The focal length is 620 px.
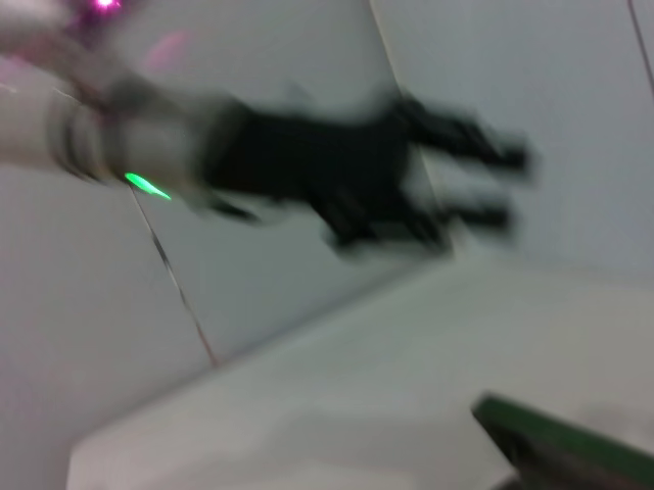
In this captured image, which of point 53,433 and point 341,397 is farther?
point 53,433

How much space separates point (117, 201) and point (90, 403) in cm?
25.1

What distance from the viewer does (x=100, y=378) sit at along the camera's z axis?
770mm

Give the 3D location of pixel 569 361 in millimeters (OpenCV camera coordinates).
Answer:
(194, 95, 513)

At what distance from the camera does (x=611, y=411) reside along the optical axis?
1.407 feet

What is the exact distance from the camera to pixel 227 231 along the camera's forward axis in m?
0.81

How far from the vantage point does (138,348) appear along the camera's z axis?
78.4cm

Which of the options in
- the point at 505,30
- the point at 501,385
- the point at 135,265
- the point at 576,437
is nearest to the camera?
the point at 576,437

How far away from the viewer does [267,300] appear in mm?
844

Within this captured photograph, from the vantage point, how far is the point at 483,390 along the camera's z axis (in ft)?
1.71

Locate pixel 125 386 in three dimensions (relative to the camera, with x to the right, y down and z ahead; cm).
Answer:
(-26.2, 17.6, 78.2)

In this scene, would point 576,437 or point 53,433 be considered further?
point 53,433

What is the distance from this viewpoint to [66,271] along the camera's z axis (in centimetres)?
74.3

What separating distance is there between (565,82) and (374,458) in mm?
394

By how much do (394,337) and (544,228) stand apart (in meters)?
0.21

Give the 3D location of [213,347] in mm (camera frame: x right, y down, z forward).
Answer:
(-160, 134, 822)

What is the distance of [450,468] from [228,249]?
46.0 cm

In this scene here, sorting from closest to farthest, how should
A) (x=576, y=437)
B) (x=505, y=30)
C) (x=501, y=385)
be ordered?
(x=576, y=437), (x=501, y=385), (x=505, y=30)

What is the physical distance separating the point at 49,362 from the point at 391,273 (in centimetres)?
46.7

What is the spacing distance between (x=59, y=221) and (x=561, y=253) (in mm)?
584

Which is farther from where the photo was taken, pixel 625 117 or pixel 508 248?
pixel 508 248

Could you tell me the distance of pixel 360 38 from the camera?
0.85 metres

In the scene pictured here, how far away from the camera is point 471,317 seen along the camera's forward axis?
0.67 meters
